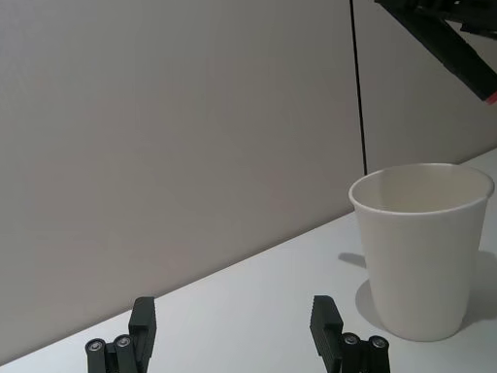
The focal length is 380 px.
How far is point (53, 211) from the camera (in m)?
0.35
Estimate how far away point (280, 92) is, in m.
0.41
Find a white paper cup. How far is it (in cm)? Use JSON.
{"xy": [438, 259], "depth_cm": 23.9}
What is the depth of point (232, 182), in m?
0.42
